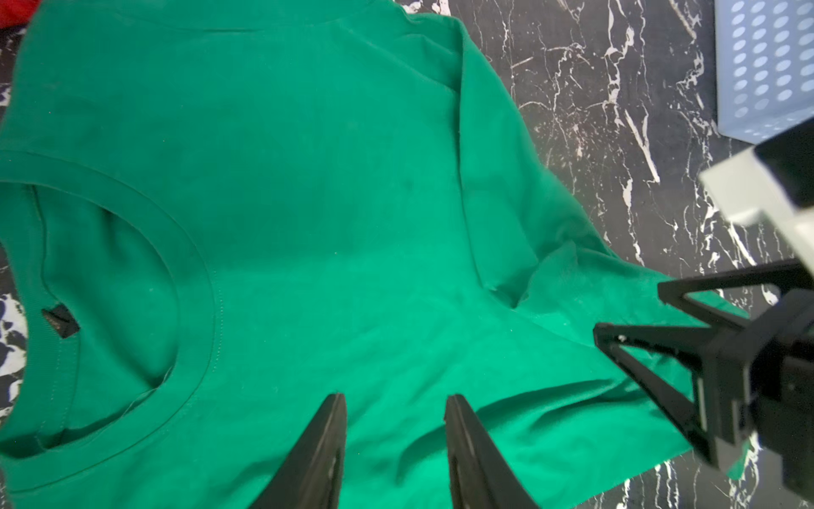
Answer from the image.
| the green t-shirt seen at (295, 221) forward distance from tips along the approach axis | 12.8 centimeters |
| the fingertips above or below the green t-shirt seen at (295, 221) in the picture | below |
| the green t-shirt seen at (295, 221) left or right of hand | left |
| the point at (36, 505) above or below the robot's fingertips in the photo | below |
